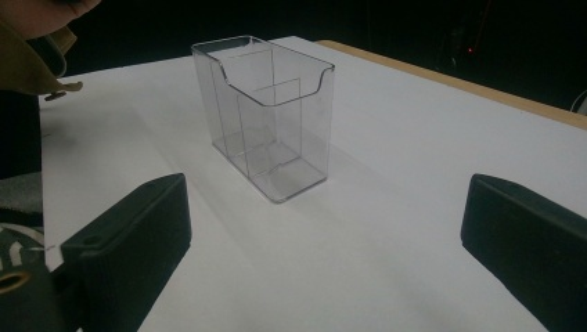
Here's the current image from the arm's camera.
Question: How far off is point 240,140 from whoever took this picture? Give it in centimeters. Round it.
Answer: 25 cm

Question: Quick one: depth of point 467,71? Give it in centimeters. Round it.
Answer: 217 cm

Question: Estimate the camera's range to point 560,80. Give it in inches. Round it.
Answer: 62 in

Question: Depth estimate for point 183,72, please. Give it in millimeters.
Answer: 516 mm

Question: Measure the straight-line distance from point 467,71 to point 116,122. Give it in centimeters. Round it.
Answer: 242 cm

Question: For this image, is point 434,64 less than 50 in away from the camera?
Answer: nope

